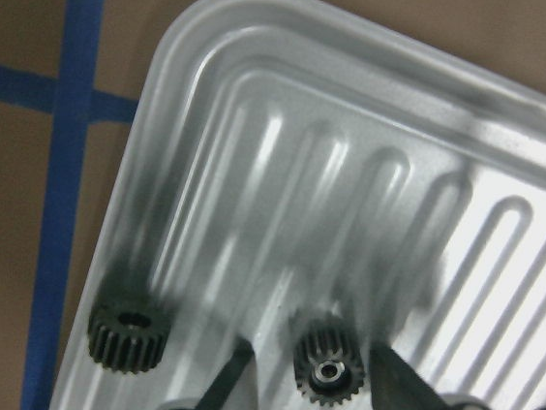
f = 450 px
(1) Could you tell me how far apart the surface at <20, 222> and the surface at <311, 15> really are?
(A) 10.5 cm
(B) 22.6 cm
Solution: A
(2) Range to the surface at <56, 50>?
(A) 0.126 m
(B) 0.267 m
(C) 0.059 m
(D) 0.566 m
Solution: A
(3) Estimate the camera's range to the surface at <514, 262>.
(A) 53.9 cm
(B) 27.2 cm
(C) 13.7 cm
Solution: C
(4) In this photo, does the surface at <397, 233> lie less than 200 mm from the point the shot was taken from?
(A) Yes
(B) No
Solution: A
